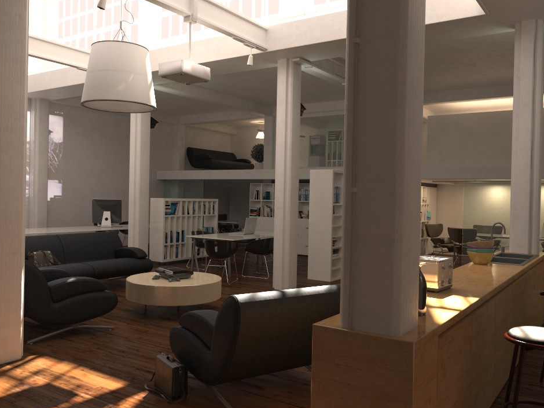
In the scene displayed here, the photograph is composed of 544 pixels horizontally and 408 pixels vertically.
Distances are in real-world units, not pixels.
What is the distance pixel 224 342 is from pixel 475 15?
670 centimetres

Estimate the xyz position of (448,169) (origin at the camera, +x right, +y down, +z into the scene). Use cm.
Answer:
(498, -98, 1454)

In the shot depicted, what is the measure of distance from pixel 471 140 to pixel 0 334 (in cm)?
1377

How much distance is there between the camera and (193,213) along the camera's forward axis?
15465 millimetres

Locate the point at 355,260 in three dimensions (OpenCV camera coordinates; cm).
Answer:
(53, 36, 329)

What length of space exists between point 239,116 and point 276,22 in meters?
8.31

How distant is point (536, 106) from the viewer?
331 inches

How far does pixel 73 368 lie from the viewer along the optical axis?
5860mm

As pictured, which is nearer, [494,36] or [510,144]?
[494,36]

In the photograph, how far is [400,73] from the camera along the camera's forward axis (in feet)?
10.3

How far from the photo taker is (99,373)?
18.7 ft

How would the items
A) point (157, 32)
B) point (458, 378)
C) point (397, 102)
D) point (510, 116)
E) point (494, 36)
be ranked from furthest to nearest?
1. point (510, 116)
2. point (157, 32)
3. point (494, 36)
4. point (458, 378)
5. point (397, 102)

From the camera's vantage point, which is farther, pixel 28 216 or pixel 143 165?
pixel 28 216

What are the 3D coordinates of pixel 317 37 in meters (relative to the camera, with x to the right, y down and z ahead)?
(0.87, -3.20, 9.83)

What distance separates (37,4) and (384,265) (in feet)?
56.5

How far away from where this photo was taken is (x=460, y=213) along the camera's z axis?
1904 cm

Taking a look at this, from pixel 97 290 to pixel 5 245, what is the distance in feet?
5.51

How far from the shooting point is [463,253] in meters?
14.7

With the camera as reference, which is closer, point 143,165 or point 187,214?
point 143,165

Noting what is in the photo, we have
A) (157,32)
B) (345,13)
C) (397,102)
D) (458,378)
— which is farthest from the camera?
(157,32)

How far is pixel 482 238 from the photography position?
47.2 feet

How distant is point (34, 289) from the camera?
6665 mm

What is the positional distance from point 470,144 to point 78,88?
1168 centimetres
